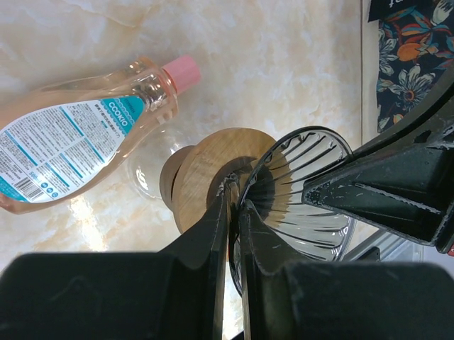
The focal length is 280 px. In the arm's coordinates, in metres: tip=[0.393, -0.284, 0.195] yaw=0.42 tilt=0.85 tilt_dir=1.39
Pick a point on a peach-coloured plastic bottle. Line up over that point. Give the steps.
Peach-coloured plastic bottle: pixel (79, 134)
Going straight down, the gripper lands at: (201, 190)
Error right in the image ≈ -0.062 m
Error up in the image ≈ 0.034 m
Image right, in the arm's axes = (cos(yaw), sin(yaw)) = (cos(0.42), sin(0.42)) = (0.913, 0.408)
Image up, in the arm's axes = (-sin(yaw), cos(yaw)) = (-0.408, 0.913)
Move = error right * image right + error up * image up = -0.062 * (0.913, 0.408) + 0.034 * (-0.408, 0.913) = (-0.070, 0.006) m
Target = tip + move = (0.393, -0.284) + (-0.070, 0.006) = (0.323, -0.278) m
Distance to move = sqrt((-0.070)^2 + 0.006^2) = 0.070 m
Lined up before the move (within 0.02 m)? 0.070 >= 0.02, so no
